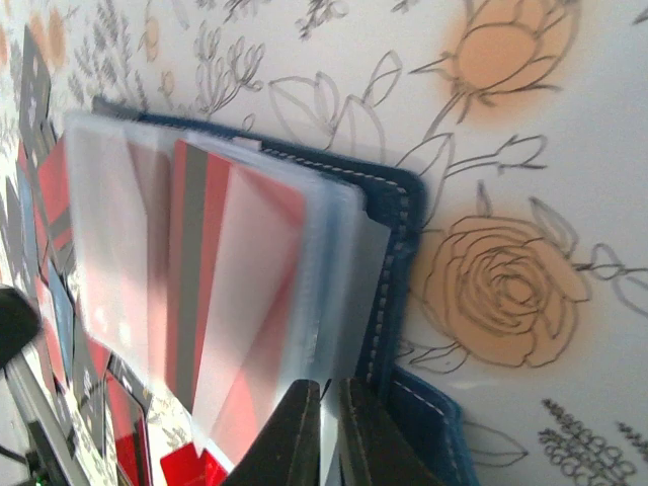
range to pixel [1, 22]	0.315 m
depth reading for pixel [216, 252]	0.117 m
true distance pixel [195, 326] to pixel [414, 393]	0.073 m
camera range gap pixel [131, 111] over pixel [195, 326]	0.040 m
